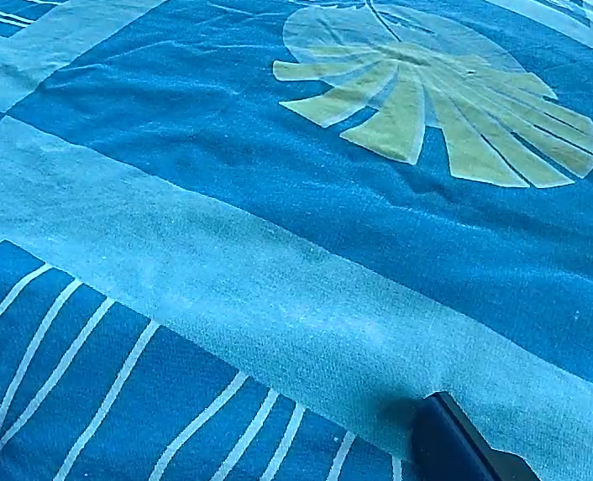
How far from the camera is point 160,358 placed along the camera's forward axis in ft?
0.351

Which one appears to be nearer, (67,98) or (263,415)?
(263,415)

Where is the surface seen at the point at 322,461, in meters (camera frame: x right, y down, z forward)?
(0.006, 0.045, 0.098)

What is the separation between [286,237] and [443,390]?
0.055 meters

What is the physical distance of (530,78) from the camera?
0.209 meters

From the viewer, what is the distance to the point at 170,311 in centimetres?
11.4

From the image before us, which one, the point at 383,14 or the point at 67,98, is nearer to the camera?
the point at 67,98

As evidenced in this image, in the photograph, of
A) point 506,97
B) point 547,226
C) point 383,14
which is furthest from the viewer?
point 383,14

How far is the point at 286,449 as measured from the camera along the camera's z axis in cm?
9.9

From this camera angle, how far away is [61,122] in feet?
0.504

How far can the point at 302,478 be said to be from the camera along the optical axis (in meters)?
0.096

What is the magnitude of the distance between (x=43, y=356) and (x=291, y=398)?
0.056 meters

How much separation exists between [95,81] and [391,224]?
11.5cm

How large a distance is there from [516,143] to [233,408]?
0.447ft

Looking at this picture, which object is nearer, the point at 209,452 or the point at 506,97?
the point at 209,452

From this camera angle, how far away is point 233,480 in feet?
0.307

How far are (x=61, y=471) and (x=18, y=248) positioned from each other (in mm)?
60

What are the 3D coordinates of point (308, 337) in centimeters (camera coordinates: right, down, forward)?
(0.3, 2.2, 11.5)

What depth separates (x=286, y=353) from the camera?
0.366ft

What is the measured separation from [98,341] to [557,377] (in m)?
0.112

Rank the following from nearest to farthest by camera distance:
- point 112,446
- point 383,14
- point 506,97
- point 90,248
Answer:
point 112,446, point 90,248, point 506,97, point 383,14

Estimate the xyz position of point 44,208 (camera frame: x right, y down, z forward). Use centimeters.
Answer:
(-6.9, -0.9, 12.9)

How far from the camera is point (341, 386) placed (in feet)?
0.356
